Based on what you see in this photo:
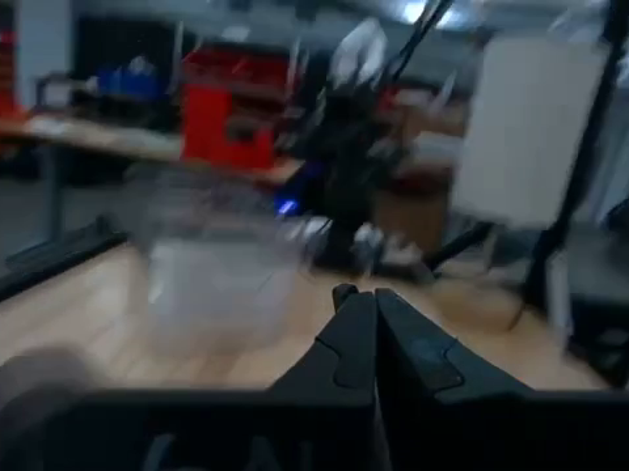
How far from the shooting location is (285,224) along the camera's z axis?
47.9 cm

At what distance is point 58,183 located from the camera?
2.554 m

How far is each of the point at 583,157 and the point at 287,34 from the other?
143.64 inches

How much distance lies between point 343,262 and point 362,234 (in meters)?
0.073

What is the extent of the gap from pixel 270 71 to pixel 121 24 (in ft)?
4.422

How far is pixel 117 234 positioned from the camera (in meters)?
0.750

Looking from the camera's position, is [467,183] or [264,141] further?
[264,141]

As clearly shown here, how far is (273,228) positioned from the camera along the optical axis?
47.2cm

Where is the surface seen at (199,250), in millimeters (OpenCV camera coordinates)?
(-111, 15, 420)

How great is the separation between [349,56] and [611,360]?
1.972m

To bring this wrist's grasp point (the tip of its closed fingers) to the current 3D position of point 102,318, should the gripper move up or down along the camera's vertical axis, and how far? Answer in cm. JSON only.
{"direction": "down", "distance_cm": 7.2}

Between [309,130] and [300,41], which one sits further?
[300,41]

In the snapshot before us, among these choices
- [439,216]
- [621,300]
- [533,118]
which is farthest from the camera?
[439,216]

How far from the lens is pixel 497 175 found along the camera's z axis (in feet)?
1.940

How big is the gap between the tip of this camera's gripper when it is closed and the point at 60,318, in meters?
0.464

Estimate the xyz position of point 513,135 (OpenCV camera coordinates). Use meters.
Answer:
(0.277, -0.140, 0.573)

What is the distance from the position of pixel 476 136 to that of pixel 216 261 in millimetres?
417

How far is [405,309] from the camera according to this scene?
92 mm

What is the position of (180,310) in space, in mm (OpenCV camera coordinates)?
(-135, 76, 436)

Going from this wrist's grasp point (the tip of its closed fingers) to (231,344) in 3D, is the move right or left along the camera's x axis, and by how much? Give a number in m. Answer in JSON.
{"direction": "left", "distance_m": 0.107}

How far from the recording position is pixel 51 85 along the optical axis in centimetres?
345.6

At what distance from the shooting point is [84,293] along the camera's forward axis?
0.531 metres

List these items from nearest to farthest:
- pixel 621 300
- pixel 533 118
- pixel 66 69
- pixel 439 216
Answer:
1. pixel 533 118
2. pixel 621 300
3. pixel 439 216
4. pixel 66 69

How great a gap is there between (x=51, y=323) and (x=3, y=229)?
293.1cm

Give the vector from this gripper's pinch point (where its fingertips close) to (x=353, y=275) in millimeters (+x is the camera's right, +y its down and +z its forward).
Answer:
(52, 50, 635)

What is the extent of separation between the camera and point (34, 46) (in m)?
3.487

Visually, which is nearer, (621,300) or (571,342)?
(571,342)
